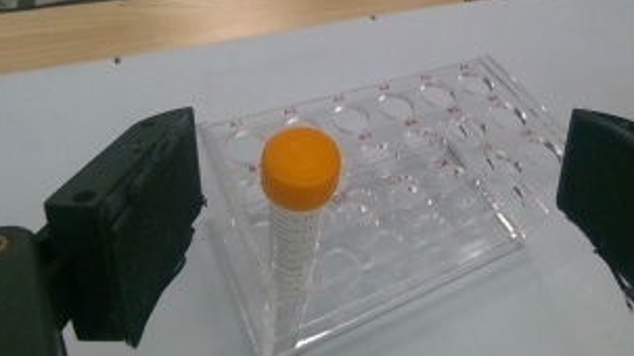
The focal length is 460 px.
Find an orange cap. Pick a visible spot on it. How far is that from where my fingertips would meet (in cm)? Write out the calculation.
Where the fingertips would meet: at (372, 134), depth ≈ 11.2 cm
Orange cap: at (300, 153), depth ≈ 11.9 cm
Ahead = object depth - fingertip depth = 11.9 - 11.2 = 0.7 cm
Right of the fingertips ≈ -1.8 cm
Down from the fingertips ≈ 0.5 cm
Total distance = √(ahead² + right² + down²) = √(0.7² + (-1.8)² + 0.5²) = 2.0 cm
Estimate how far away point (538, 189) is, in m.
0.19
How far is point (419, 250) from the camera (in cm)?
18.1
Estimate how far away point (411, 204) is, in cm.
17.6
